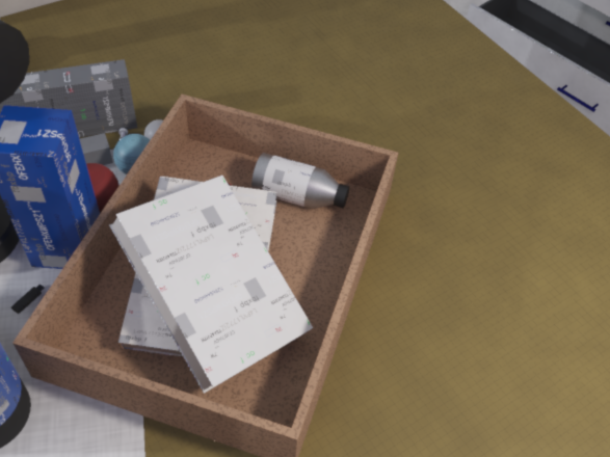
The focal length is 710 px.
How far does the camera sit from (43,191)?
745 millimetres

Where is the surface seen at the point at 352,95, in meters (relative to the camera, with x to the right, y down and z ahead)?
(0.073, -0.204, 1.081)

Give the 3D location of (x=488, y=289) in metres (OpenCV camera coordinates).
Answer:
(0.226, 0.075, 0.871)

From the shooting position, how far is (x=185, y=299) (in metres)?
0.729

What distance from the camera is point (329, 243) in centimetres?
89.8

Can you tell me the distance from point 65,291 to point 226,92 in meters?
0.427

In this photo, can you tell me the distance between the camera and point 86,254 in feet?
2.607

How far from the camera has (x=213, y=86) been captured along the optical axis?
1.076 meters

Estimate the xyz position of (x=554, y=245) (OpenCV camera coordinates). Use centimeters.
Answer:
(32.4, 2.2, 91.9)

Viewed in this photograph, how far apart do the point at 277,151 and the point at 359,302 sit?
245 millimetres

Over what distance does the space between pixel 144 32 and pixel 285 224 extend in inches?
17.94

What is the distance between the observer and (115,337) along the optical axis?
2.629 feet

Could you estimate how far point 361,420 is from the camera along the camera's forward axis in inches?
29.84

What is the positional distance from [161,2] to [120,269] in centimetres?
55.3

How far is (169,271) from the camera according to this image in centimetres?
73.4

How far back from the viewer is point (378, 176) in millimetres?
934

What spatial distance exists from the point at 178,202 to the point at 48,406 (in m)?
0.254

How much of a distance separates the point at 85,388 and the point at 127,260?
0.587 ft
